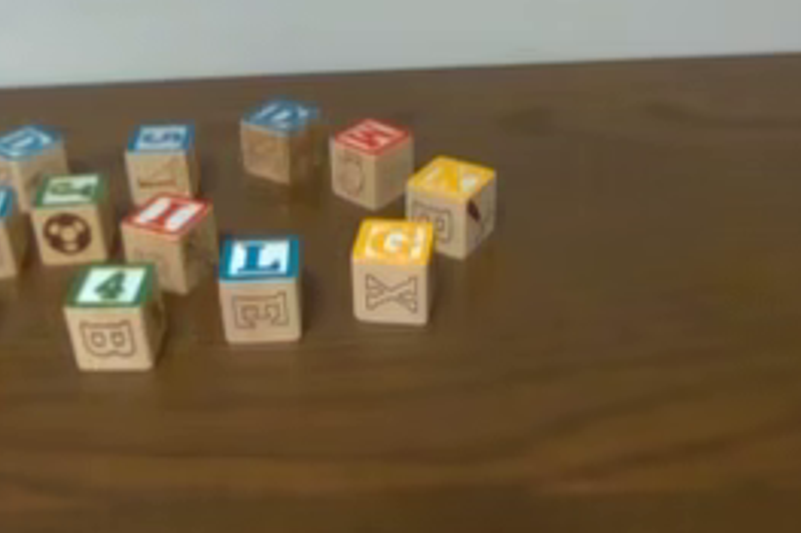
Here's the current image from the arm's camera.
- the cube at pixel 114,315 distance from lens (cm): 37.2
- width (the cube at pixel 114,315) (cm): 3.6
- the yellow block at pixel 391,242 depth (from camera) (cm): 39.6
